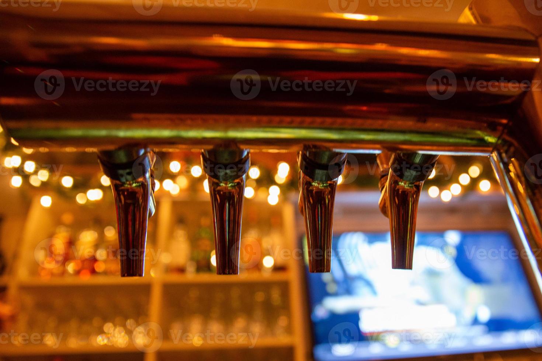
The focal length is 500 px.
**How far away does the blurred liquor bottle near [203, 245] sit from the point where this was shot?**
Approx. 2.35 meters.

